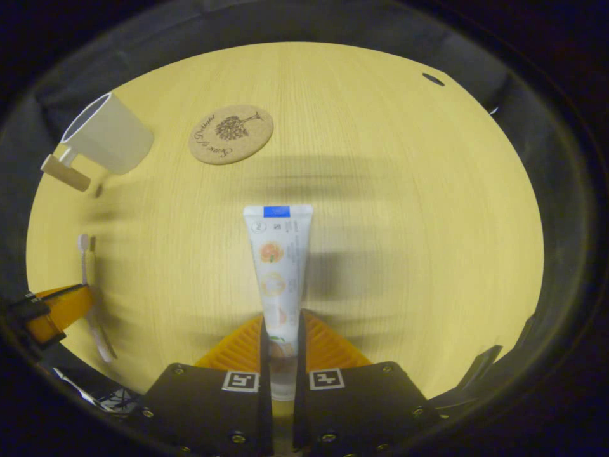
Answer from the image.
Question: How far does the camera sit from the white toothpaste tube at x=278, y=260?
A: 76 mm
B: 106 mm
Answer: B

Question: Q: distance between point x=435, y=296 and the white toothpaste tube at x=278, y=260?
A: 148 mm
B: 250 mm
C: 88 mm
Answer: A

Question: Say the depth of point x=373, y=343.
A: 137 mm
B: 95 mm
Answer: A

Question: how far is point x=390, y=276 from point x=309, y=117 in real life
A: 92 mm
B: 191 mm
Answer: B

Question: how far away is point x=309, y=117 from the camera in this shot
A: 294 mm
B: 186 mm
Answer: B

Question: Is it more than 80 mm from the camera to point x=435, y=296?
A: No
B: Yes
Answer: B

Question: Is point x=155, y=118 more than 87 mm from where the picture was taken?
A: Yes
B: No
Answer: A

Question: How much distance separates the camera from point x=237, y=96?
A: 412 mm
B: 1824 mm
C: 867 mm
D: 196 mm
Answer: D

